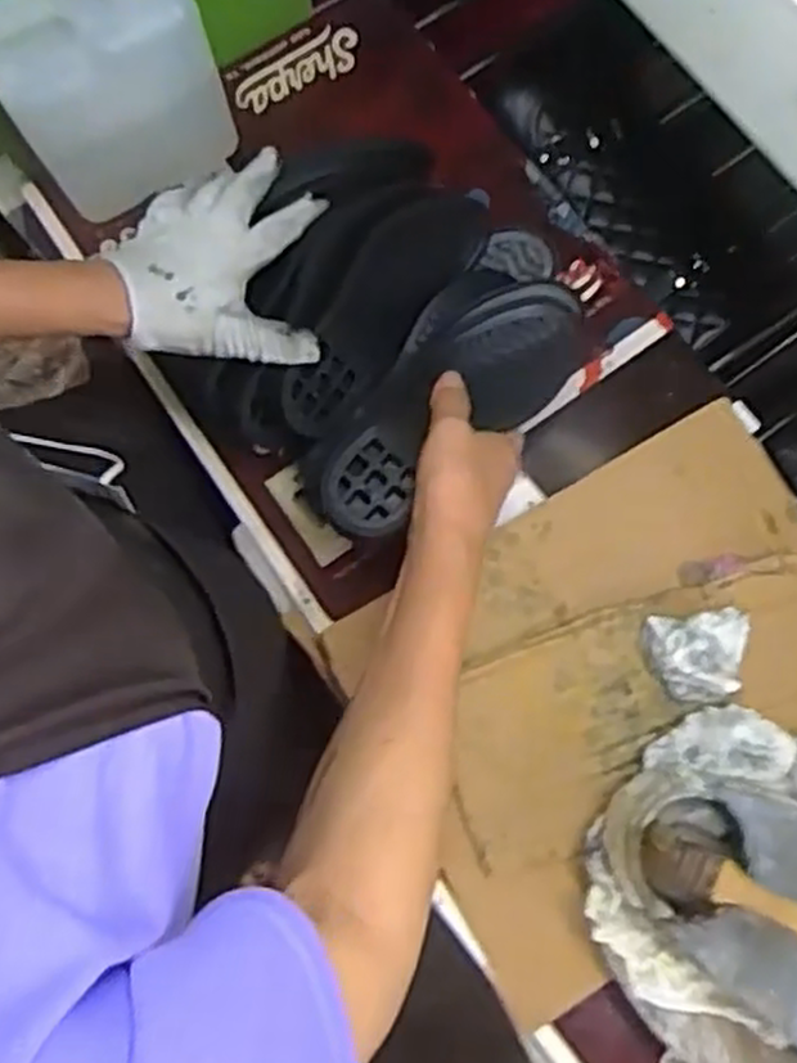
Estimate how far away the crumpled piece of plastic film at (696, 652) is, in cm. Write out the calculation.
Opposite edges: (642, 639), (749, 639)
Actual size ≈ 6.6 cm
Apparent size = 749 − 642 = 107 px
Focal length ≈ 940 px
Distance from the camera = focal length × actual size ÷ apparent size = 940 × 6.6 ÷ 107 = 58.0 cm
